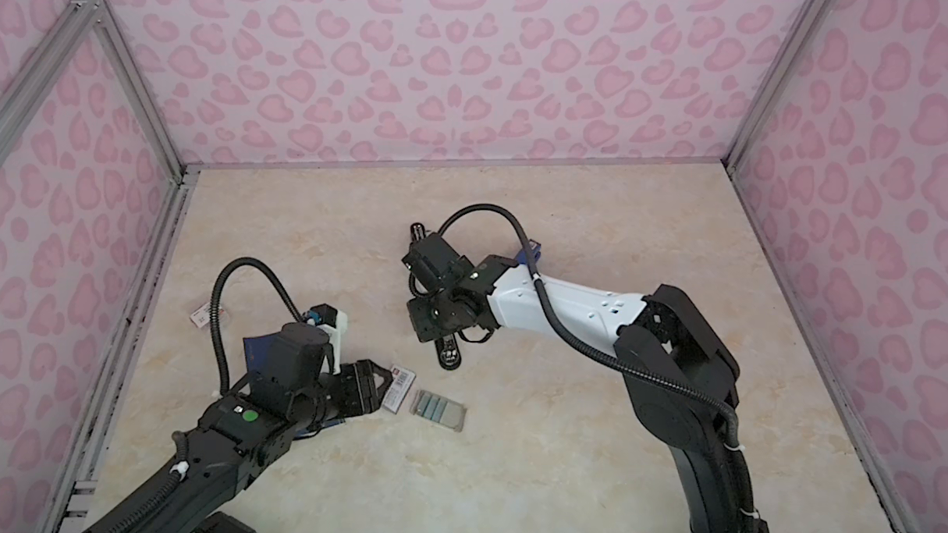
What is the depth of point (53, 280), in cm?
88.5
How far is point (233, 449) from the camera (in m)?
0.56
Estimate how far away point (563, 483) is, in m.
0.83
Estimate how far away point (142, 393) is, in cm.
92.0
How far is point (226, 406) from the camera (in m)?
0.61
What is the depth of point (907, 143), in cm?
84.7
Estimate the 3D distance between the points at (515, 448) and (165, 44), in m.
0.90
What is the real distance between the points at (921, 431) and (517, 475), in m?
0.58
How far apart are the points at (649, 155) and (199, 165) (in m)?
0.97
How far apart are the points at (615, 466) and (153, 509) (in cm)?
63.4
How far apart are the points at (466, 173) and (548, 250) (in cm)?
24.4
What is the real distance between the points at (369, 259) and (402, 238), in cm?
7.6
